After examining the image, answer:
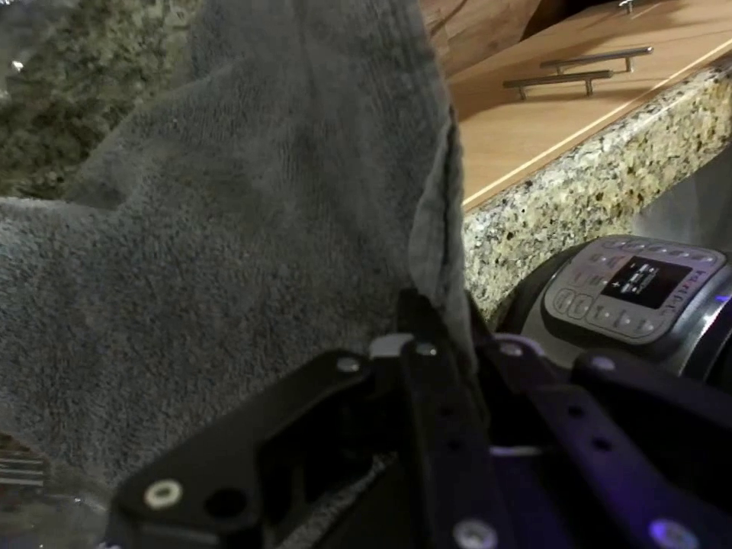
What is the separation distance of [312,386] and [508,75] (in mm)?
1153

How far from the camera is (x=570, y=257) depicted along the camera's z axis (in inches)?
19.76

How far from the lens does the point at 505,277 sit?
0.535m

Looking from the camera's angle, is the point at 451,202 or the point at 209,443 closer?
the point at 209,443

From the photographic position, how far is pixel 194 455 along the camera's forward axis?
0.299 ft

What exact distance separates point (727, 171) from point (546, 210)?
0.611 m

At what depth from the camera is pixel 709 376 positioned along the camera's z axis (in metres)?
0.383

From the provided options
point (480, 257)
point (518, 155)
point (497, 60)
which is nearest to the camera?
point (480, 257)

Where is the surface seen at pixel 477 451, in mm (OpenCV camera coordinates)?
(17, 27, 87)

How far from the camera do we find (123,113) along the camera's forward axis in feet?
1.095

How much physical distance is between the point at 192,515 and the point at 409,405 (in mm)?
41

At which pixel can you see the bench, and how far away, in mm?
(40, 129), 315 mm

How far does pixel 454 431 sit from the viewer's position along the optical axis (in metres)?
0.093

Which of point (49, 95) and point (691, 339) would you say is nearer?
point (49, 95)

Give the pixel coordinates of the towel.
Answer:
(216,252)

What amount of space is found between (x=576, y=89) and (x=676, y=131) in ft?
0.913

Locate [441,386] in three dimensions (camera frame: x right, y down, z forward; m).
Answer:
(0.014, 0.021, 0.108)

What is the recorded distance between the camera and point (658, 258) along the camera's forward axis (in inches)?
17.38

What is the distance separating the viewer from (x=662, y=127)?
60.1cm
